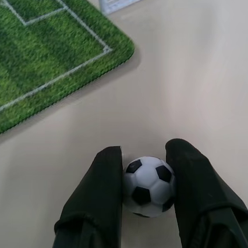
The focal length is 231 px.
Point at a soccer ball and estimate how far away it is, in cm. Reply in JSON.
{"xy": [149, 185], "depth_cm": 7.8}
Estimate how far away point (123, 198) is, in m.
0.08
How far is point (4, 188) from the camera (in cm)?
9.7
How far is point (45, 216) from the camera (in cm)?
9.4
